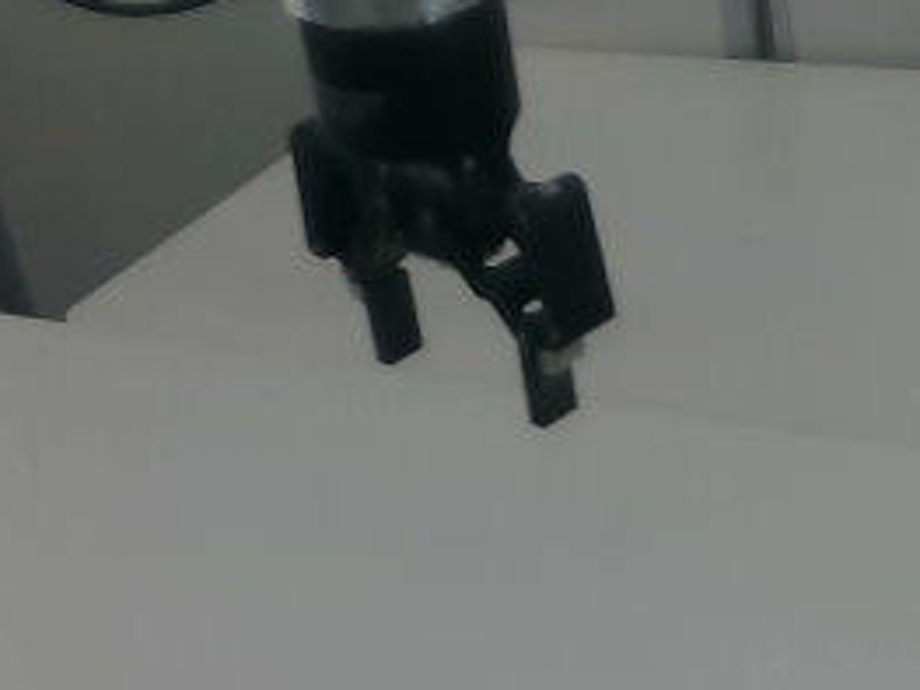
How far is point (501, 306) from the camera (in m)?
0.806
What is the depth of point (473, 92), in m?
0.766
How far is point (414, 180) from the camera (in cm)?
80.5
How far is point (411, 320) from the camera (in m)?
0.889
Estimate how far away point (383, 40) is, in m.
0.756
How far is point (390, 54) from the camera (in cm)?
74.8
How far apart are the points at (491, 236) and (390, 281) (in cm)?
9.0
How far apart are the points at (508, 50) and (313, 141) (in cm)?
10.3
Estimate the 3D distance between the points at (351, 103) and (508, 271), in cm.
8.6
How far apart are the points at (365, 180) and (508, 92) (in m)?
0.078
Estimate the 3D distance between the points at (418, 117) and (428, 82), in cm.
1.4
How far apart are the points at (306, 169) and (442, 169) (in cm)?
8.6
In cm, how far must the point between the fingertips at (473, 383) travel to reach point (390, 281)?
5.5
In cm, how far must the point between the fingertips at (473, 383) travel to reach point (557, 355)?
6.0
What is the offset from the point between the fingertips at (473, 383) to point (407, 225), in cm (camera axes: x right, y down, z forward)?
-2.1, -5.8, -4.3
